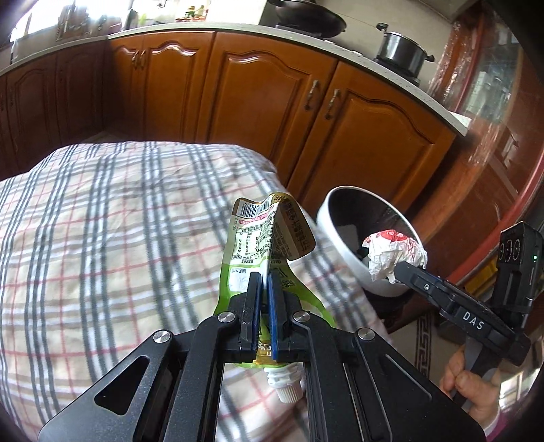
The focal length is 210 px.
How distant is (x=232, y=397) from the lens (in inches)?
4.66

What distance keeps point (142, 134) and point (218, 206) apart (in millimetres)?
1042

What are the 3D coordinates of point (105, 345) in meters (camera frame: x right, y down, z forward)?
(-0.128, 0.100, 0.113)

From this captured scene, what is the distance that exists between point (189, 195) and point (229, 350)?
224 millimetres

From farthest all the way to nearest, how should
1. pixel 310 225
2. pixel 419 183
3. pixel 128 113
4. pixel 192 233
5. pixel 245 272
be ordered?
pixel 128 113 > pixel 419 183 > pixel 310 225 > pixel 192 233 > pixel 245 272

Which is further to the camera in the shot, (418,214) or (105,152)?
(418,214)

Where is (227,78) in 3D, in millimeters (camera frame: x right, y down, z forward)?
(-125, -531, 629)

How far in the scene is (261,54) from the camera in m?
0.54

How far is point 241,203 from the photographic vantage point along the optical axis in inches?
6.00

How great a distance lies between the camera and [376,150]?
0.58m

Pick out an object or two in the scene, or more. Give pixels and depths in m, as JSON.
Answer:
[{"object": "green spouted drink pouch", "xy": [262, 245], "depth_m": 0.126}, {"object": "plaid tablecloth", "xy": [102, 238], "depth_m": 0.178}]

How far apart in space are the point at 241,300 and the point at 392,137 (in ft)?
2.25

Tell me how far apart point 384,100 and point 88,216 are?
2.440 feet

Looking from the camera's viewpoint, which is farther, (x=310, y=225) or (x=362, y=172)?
(x=362, y=172)

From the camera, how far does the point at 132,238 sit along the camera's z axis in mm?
191

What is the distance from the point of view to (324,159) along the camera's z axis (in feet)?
2.25

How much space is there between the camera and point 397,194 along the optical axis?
24.90 inches

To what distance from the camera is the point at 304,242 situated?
154 millimetres
